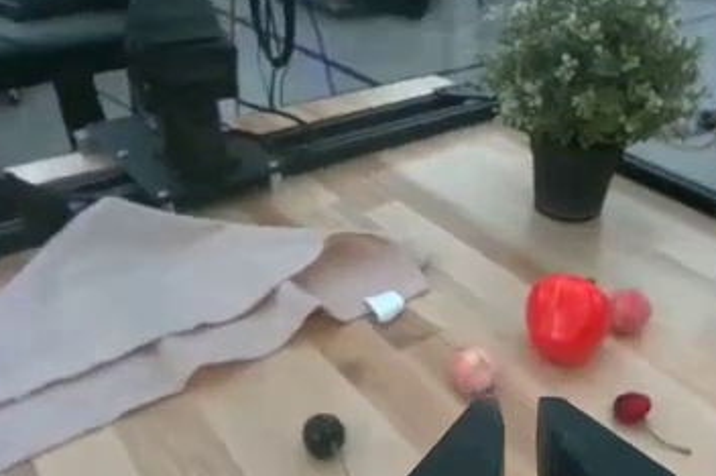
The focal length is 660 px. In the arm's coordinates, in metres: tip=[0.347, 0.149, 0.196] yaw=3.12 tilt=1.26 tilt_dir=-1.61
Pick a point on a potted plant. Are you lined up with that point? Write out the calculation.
Potted plant: at (592, 51)
Spot straight below the gripper: below the image
Offset right in the image ≈ 0.095 m
Offset up in the image ≈ 0.422 m
Image right, in the arm's axes = (cos(yaw), sin(yaw)) = (cos(3.12), sin(3.12)) = (-1.000, 0.022)
Image up, in the arm's axes = (-sin(yaw), cos(yaw)) = (-0.022, -1.000)
Move = offset right · image right + offset up · image up = 0.095 · (-1.000, 0.022) + 0.422 · (-0.022, -1.000) = (-0.104, -0.420) m
New position = tip + move = (0.347, 0.149) + (-0.104, -0.420) = (0.243, -0.271) m
Distance to move = √((-0.104)² + (-0.420)²) = 0.433 m
Lined up (within 0.02 m)? 0.433 ≥ 0.02, so no
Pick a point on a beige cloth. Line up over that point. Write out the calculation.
Beige cloth: at (108, 326)
Spot straight below the gripper: below the image
Offset right in the image ≈ -0.238 m
Offset up in the image ≈ 0.274 m
Image right, in the arm's axes = (cos(yaw), sin(yaw)) = (cos(3.12), sin(3.12)) = (-1.000, 0.022)
Image up, in the arm's axes = (-sin(yaw), cos(yaw)) = (-0.022, -1.000)
Move = offset right · image right + offset up · image up = -0.238 · (-1.000, 0.022) + 0.274 · (-0.022, -1.000) = (0.232, -0.279) m
New position = tip + move = (0.347, 0.149) + (0.232, -0.279) = (0.579, -0.130) m
Distance to move = √(0.232² + (-0.279)²) = 0.363 m
Lined up before moving (within 0.02 m)? 0.363 ≥ 0.02, so no
